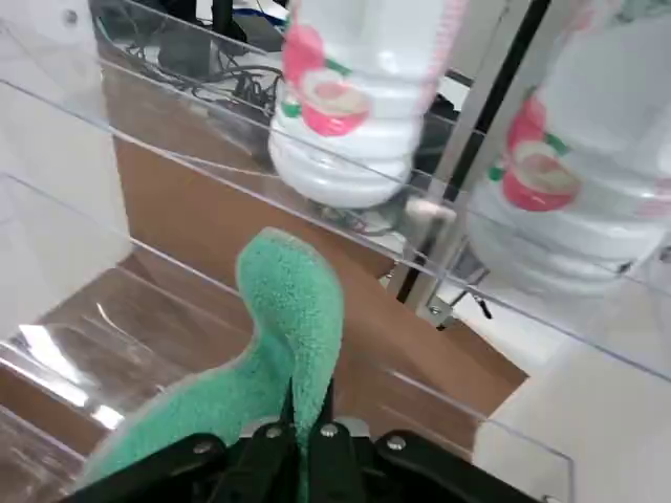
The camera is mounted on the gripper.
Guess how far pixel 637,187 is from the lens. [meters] 0.120 meters from the camera.
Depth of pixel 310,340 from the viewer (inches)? Looks like 5.4 inches.
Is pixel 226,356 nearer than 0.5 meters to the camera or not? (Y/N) Y
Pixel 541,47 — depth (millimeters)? 226 millimeters from the camera.
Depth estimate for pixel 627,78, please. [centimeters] 10.9 centimeters from the camera.
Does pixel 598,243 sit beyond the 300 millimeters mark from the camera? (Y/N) N
